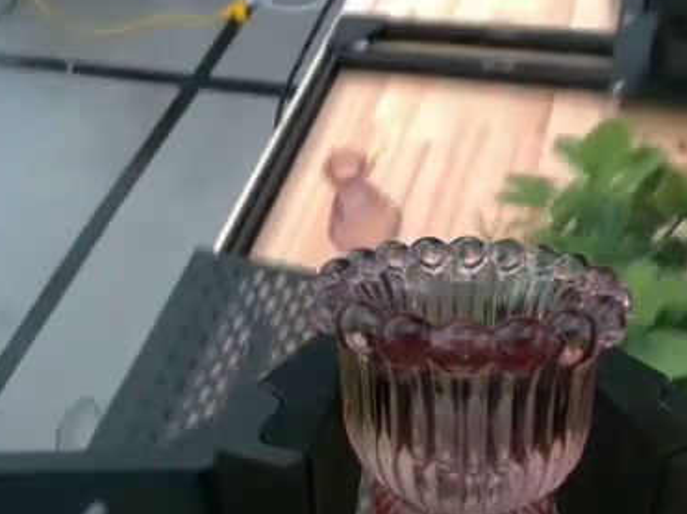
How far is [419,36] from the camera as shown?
0.688 metres

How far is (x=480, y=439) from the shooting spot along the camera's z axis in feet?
0.223

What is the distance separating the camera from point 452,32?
673mm

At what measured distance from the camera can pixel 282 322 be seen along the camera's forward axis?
381 millimetres

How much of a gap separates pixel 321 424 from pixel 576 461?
3.5 centimetres

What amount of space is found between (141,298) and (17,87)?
1212mm

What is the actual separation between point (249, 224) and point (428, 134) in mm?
207

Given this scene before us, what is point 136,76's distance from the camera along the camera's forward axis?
2.228 metres

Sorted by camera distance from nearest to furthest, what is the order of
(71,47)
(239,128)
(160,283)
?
(160,283) < (239,128) < (71,47)

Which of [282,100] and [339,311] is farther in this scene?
[282,100]

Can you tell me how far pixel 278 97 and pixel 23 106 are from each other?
98.9 centimetres

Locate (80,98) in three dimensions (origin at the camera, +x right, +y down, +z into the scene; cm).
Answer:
(-94.2, -57.3, 222.0)

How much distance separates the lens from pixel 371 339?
70 millimetres

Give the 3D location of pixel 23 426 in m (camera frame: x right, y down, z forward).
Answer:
(-0.779, 0.413, 1.546)

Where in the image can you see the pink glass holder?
(469,381)

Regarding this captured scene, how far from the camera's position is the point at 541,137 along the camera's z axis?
1.919 feet

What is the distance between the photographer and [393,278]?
0.082 metres

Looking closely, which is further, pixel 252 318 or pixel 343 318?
pixel 252 318
